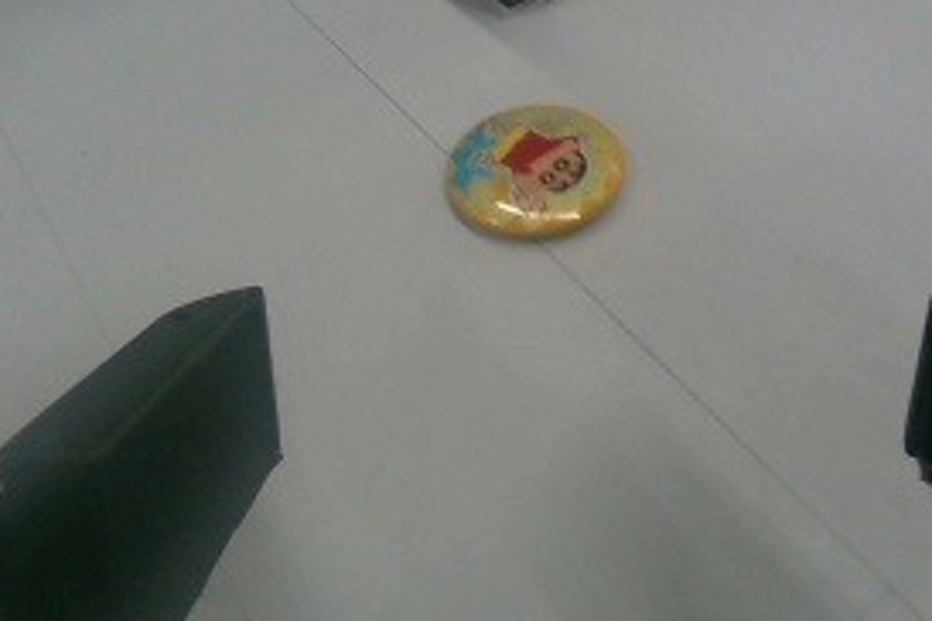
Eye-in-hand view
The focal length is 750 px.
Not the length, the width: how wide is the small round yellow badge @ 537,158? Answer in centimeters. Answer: about 4.3 centimeters
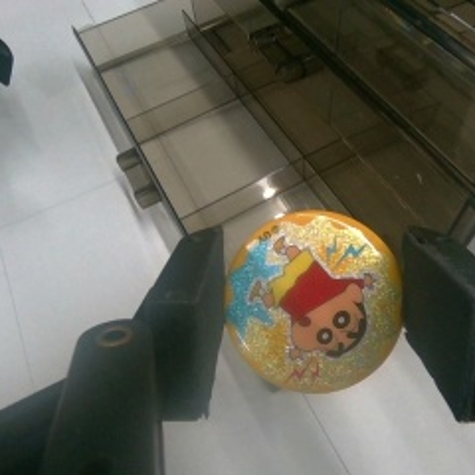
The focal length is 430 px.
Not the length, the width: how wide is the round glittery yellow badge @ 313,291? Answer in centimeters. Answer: about 3.5 centimeters
